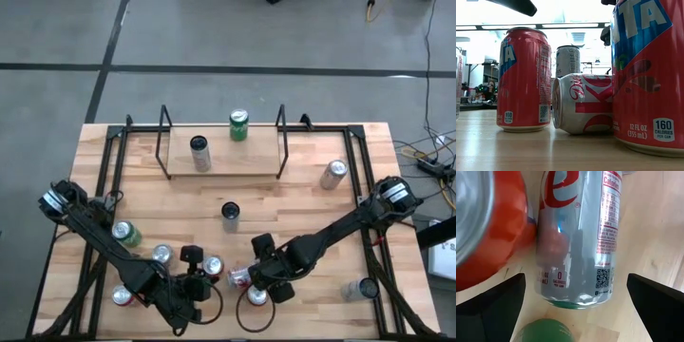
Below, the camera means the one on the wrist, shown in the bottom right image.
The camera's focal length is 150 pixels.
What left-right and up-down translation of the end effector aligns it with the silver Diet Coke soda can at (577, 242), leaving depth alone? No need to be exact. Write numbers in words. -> zero centimetres to the left, then three centimetres up
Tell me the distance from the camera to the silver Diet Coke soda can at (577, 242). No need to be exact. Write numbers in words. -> ten centimetres
